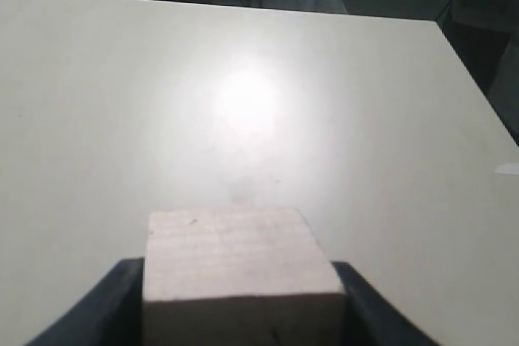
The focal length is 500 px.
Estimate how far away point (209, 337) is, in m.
0.099
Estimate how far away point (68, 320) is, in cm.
8.7
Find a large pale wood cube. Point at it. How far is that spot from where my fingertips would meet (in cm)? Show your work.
Where the fingertips would meet: at (241, 297), depth ≈ 12.0 cm
Large pale wood cube: at (243, 293), depth ≈ 9.7 cm
Ahead = object depth - fingertip depth = 9.7 - 12.0 = -2.3 cm
Right of the fingertips ≈ 0.0 cm
Down from the fingertips ≈ -0.7 cm
Straight-line distance = √(ahead² + right² + down²) = √((-2.3)² + 0.0² + (-0.7)²) = 2.4 cm
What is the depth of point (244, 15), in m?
0.795
